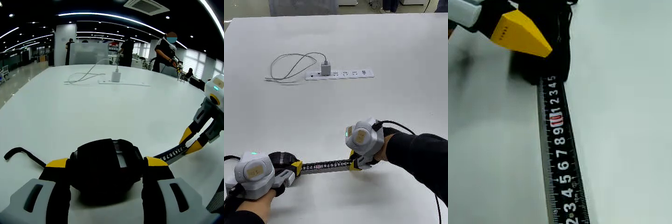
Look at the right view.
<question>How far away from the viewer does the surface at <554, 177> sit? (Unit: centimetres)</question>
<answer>11.9</answer>
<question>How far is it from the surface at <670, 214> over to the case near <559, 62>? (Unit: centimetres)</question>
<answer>16.1</answer>
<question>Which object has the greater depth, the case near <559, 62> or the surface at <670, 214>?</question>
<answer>case near <559, 62></answer>
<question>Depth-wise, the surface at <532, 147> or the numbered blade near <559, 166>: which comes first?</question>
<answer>numbered blade near <559, 166></answer>
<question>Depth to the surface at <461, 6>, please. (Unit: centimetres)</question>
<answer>12.5</answer>
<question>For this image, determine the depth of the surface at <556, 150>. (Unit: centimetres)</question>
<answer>12.9</answer>
